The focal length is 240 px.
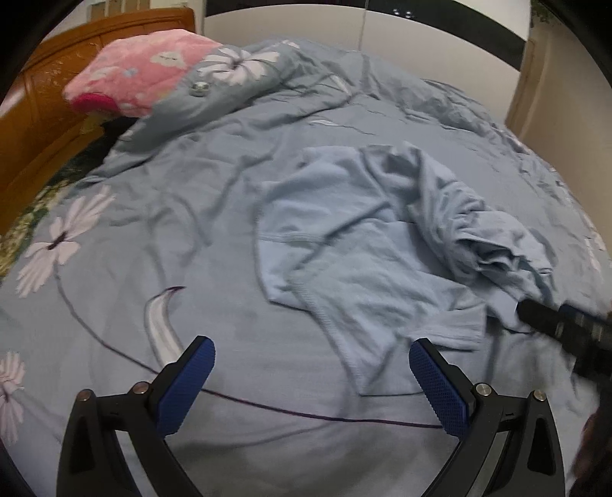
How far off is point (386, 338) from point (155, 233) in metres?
0.22

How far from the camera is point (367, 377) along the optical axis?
0.444 feet

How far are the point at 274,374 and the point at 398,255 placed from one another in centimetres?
12.9

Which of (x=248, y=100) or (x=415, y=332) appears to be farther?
(x=248, y=100)

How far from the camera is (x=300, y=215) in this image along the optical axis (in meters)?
0.20

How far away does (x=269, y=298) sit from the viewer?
0.544ft

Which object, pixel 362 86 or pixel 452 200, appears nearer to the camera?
pixel 452 200

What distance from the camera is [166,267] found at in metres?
0.17

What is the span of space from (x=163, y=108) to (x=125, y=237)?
0.23 meters

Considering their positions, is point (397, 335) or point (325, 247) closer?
point (397, 335)

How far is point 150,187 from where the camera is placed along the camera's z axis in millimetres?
245

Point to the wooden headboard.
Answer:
(46, 115)

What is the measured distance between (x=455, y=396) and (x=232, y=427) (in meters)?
0.12

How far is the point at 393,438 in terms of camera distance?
11.1cm

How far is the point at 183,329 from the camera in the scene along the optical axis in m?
0.15

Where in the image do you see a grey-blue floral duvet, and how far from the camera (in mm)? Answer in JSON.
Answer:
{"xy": [153, 214], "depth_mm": 208}

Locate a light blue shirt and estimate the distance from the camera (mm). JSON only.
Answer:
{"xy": [344, 244], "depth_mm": 188}

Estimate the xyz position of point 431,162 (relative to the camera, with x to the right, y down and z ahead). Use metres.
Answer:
(0.115, -0.100, 0.184)

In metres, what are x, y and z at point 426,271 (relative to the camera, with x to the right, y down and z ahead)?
(0.097, 0.003, 0.178)

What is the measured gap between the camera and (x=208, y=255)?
0.18m

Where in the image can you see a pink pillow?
[134,72]
